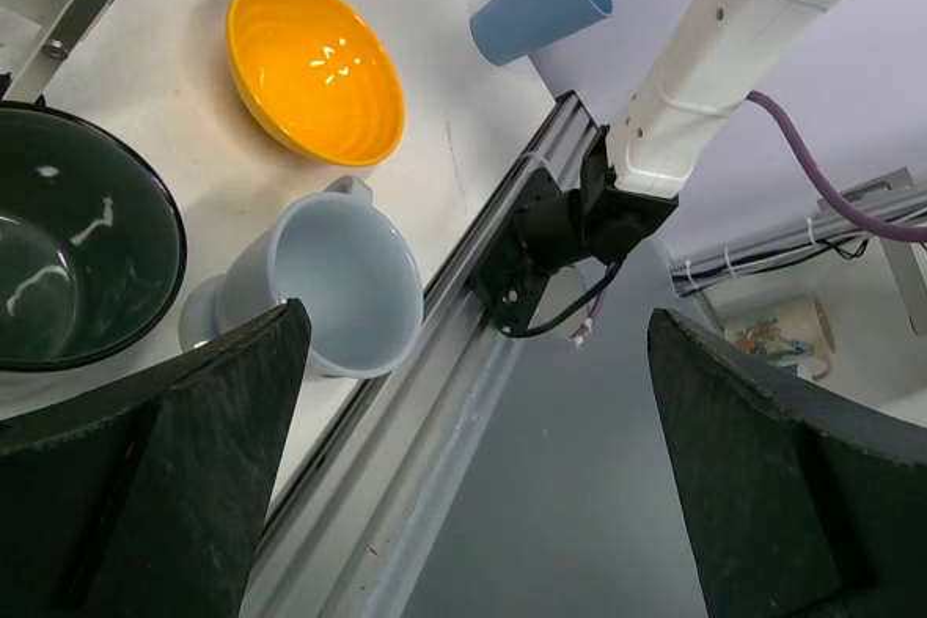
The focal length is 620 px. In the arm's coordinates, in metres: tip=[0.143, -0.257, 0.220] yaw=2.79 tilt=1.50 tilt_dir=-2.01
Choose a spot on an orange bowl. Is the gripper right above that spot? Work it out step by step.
Orange bowl: at (316, 79)
Spot straight below the gripper: (113, 454)
Error right in the image ≈ 0.036 m
Error up in the image ≈ 0.248 m
Image right, in the arm's axes = (cos(yaw), sin(yaw)) = (cos(2.79), sin(2.79)) = (-0.939, 0.344)
Image up, in the arm's axes = (-sin(yaw), cos(yaw)) = (-0.344, -0.939)
Move = error right × image right + error up × image up = 0.036 × (-0.939, 0.344) + 0.248 × (-0.344, -0.939) = (-0.119, -0.220) m
Target = tip + move = (0.143, -0.257) + (-0.119, -0.220) = (0.024, -0.477) m
Distance to move = √((-0.119)² + (-0.220)²) = 0.250 m
Lined up (within 0.02 m)? 0.250 ≥ 0.02, so no
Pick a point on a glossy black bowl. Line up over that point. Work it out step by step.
Glossy black bowl: at (91, 231)
Spot straight below the gripper: (113, 454)
Error right in the image ≈ -0.051 m
Error up in the image ≈ 0.071 m
Image right, in the arm's axes = (cos(yaw), sin(yaw)) = (cos(2.79), sin(2.79)) = (-0.939, 0.344)
Image up, in the arm's axes = (-sin(yaw), cos(yaw)) = (-0.344, -0.939)
Move = error right × image right + error up × image up = -0.051 × (-0.939, 0.344) + 0.071 × (-0.344, -0.939) = (0.023, -0.084) m
Target = tip + move = (0.143, -0.257) + (0.023, -0.084) = (0.166, -0.341) m
Distance to move = √(0.023² + (-0.084)²) = 0.087 m
Lined up before moving (within 0.02 m)? 0.087 ≥ 0.02, so no
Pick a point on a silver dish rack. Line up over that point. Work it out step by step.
Silver dish rack: at (65, 5)
Spot straight below the gripper: (113, 454)
Error right in the image ≈ -0.097 m
Error up in the image ≈ 0.134 m
Image right, in the arm's axes = (cos(yaw), sin(yaw)) = (cos(2.79), sin(2.79)) = (-0.939, 0.344)
Image up, in the arm's axes = (-sin(yaw), cos(yaw)) = (-0.344, -0.939)
Move = error right × image right + error up × image up = -0.097 × (-0.939, 0.344) + 0.134 × (-0.344, -0.939) = (0.045, -0.159) m
Target = tip + move = (0.143, -0.257) + (0.045, -0.159) = (0.188, -0.416) m
Distance to move = √(0.045² + (-0.159)²) = 0.165 m
Lined up before moving (within 0.02 m)? 0.165 ≥ 0.02, so no
